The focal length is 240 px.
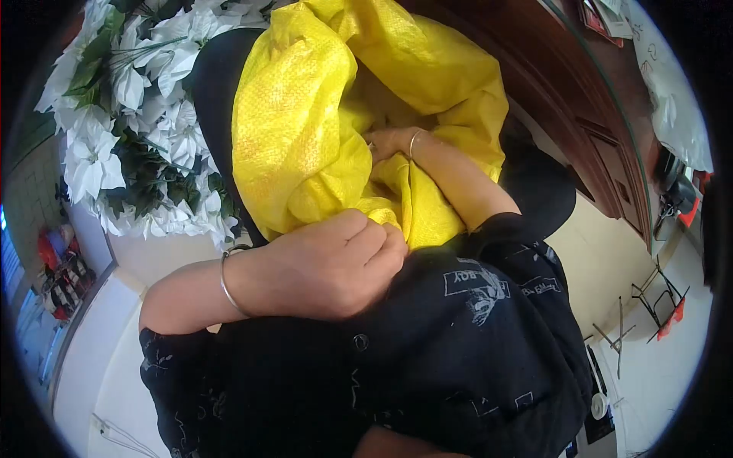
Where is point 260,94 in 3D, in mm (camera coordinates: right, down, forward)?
(-62, -84, 114)

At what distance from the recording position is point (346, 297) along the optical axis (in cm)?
13.8

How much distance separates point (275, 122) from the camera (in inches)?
4.92

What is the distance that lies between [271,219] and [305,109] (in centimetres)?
7.6

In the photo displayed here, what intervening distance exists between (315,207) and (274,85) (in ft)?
0.281

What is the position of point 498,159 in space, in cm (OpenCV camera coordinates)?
(23.0, -12.4, 33.8)

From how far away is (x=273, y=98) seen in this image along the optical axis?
116mm

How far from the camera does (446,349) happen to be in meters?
0.134

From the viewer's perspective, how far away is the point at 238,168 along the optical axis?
0.426 ft

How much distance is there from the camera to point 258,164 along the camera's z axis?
133 mm

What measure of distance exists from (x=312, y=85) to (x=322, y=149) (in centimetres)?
4.7

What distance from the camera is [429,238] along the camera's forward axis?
241mm

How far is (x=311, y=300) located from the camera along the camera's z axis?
14.2cm

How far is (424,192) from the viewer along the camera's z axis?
293mm

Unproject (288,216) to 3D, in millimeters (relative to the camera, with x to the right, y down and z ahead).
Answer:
(-50, -11, 152)

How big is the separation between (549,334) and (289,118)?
0.803 feet
